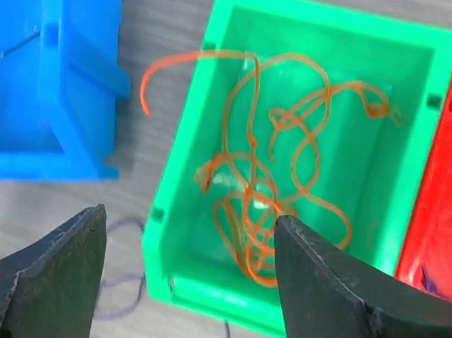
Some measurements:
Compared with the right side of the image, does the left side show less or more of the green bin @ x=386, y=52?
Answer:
less
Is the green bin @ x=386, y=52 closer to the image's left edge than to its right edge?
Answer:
no
